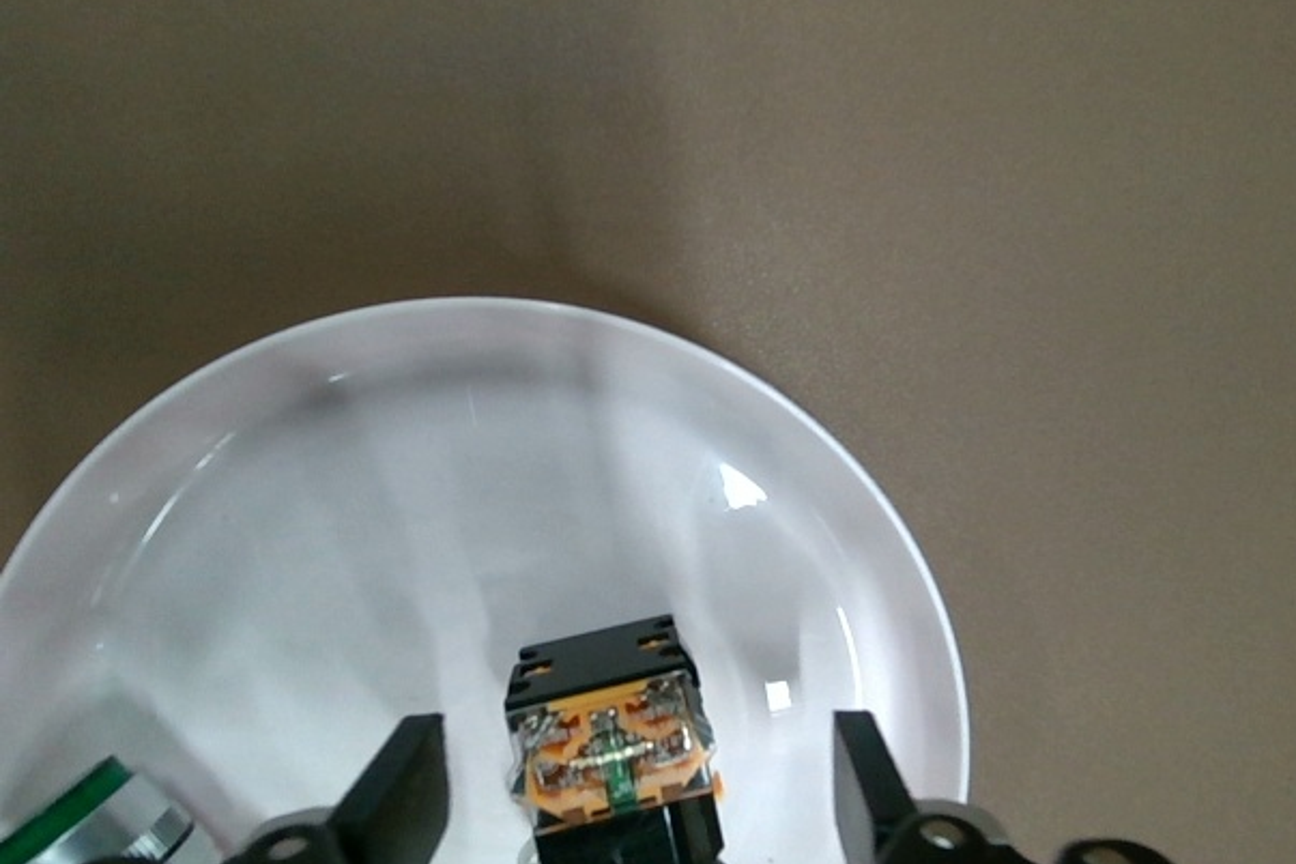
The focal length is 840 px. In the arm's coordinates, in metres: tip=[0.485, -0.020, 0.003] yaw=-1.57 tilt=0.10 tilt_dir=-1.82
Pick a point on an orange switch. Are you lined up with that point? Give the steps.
Orange switch: pixel (613, 761)
Spot straight below the gripper: (637, 742)
Gap right in the image ≈ -0.005 m
Gap up in the image ≈ 0.006 m, after correcting for the viewing angle (in raw pixels, the point is below the landing spot)
Image right, in the arm's axes = (cos(yaw), sin(yaw)) = (cos(-1.57), sin(-1.57)) = (0.001, -1.000)
Image up, in the arm's axes = (-sin(yaw), cos(yaw)) = (1.000, 0.001)
Move = gap right · image right + gap up · image up = -0.005 · (0.001, -1.000) + 0.006 · (1.000, 0.001) = (0.006, 0.005) m
Goal = tip + move = (0.485, -0.020) + (0.006, 0.005) = (0.491, -0.015) m
Length of the move = √(0.006² + 0.005²) = 0.008 m
Lined up (within 0.02 m)? 0.008 < 0.02, so yes
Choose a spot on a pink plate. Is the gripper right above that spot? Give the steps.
Pink plate: pixel (433, 480)
Spot straight below the gripper: (637, 742)
Gap right in the image ≈ -0.038 m
Gap up in the image ≈ 0.052 m
Image right, in the arm's axes = (cos(yaw), sin(yaw)) = (cos(-1.57), sin(-1.57)) = (0.001, -1.000)
Image up, in the arm's axes = (-sin(yaw), cos(yaw)) = (1.000, 0.001)
Move = gap right · image right + gap up · image up = -0.038 · (0.001, -1.000) + 0.052 · (1.000, 0.001) = (0.052, 0.038) m
Goal = tip + move = (0.485, -0.020) + (0.052, 0.038) = (0.537, 0.018) m
Length of the move = √(0.052² + 0.038²) = 0.064 m
Lined up (within 0.02 m)? 0.064 ≥ 0.02, so no
